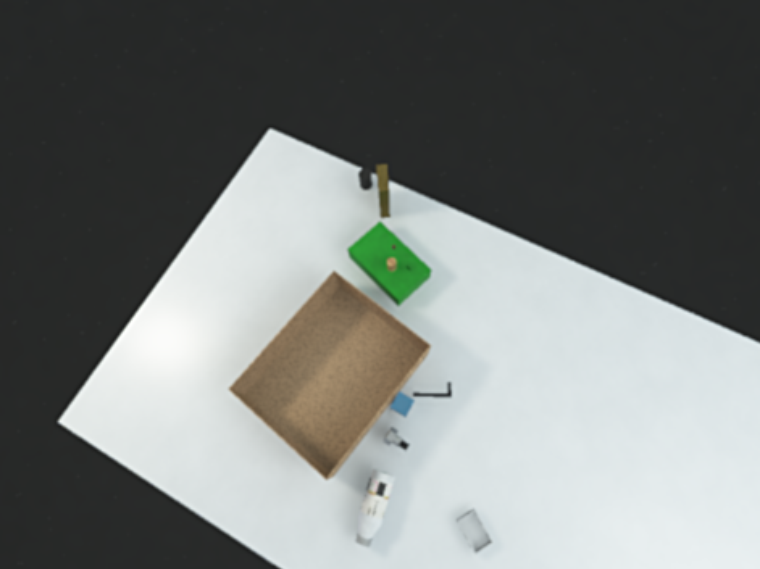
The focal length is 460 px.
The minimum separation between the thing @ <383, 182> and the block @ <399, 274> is 3.3 centimetres.
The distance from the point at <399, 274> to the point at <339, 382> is 27.8 centimetres.
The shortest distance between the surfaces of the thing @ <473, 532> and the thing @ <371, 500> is 14.1 centimetres.
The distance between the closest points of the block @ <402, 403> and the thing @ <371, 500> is 11.8 centimetres.
